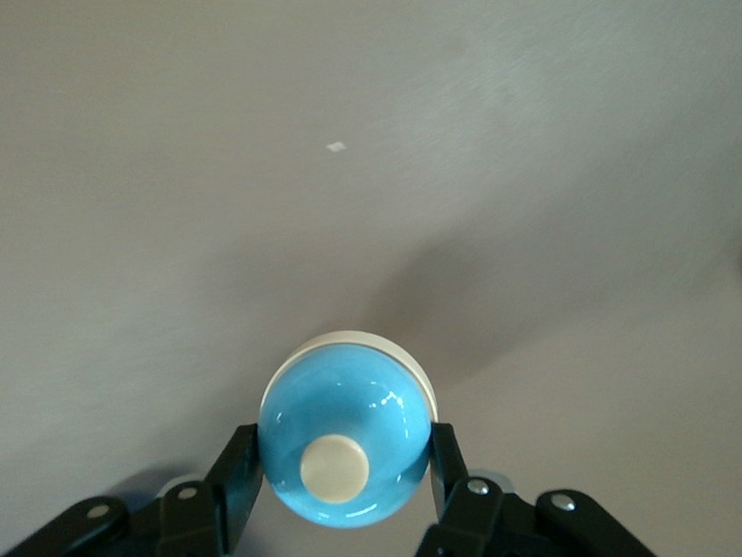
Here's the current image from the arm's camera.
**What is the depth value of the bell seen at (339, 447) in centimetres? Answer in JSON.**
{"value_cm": 12.3}

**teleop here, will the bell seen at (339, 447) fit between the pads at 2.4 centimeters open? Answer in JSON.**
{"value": false}

